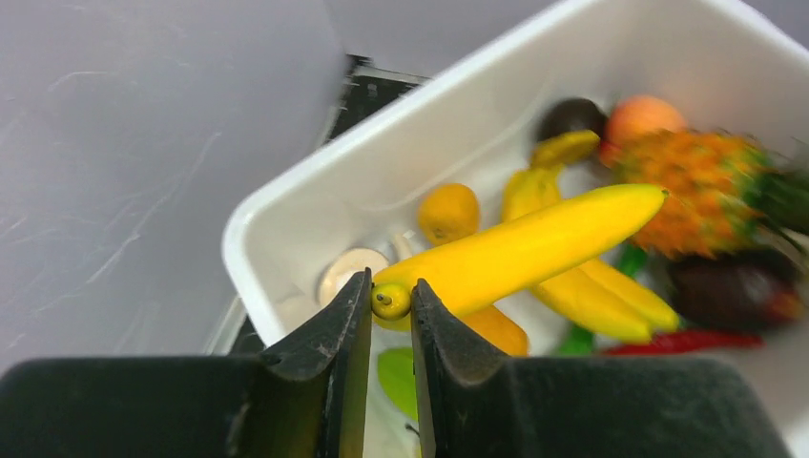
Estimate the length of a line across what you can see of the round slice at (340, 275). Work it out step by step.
Physical size: about 6.4 cm
Opposite edges: (319, 289), (377, 252)
Size in pixels = sqrt((377 - 319)^2 + (289 - 252)^2) = 69 px
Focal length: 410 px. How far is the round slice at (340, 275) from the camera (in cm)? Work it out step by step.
Depth = focal length * physical size / size in pixels = 410 * 6.4 / 69 = 38.0 cm
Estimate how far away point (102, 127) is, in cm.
27.7
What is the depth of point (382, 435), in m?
0.317
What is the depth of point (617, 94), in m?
0.402
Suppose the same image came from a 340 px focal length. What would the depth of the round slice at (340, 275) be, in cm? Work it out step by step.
Depth = focal length * physical size / size in pixels = 340 * 6.4 / 69 = 31.5 cm
